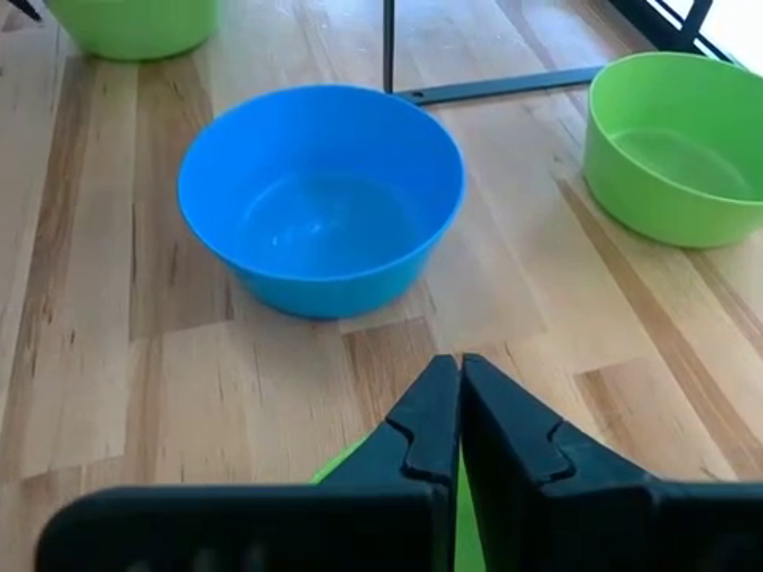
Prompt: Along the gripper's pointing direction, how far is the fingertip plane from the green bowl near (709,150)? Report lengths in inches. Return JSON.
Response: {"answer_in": 8.7}

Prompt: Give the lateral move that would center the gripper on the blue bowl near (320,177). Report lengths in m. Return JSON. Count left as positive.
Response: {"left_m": 0.060}

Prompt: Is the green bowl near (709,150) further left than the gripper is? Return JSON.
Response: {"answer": false}

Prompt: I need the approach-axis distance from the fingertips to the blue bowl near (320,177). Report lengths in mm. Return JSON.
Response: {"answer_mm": 182}

